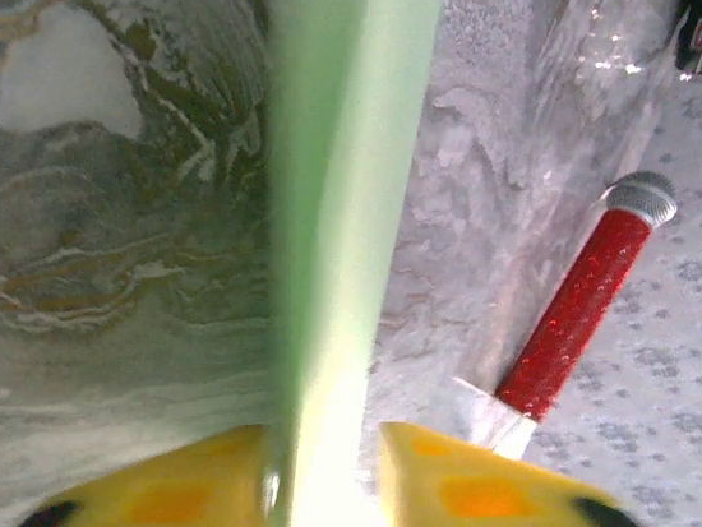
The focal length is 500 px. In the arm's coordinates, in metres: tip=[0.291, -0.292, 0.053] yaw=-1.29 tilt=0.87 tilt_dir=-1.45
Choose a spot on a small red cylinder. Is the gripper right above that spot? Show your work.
Small red cylinder: at (571, 319)
Where the gripper would land: (193, 356)
Offset right in the picture ~ 0.317 m
Offset up in the picture ~ -0.172 m (measured parallel to the ground, though from here the point appears above the landing spot)
Picture right, in the arm's axes = (cos(yaw), sin(yaw)) = (cos(-1.29), sin(-1.29)) = (0.277, -0.961)
Picture up, in the arm's axes = (-sin(yaw), cos(yaw)) = (0.961, 0.277)
Move = offset right * picture right + offset up * picture up = 0.317 * (0.277, -0.961) + (-0.172) * (0.961, 0.277) = (-0.077, -0.352) m
New position = tip + move = (0.291, -0.292) + (-0.077, -0.352) = (0.214, -0.644) m
Length of the move = sqrt((-0.077)**2 + (-0.352)**2) = 0.360 m
Lined up (within 0.02 m)? 0.360 >= 0.02, so no
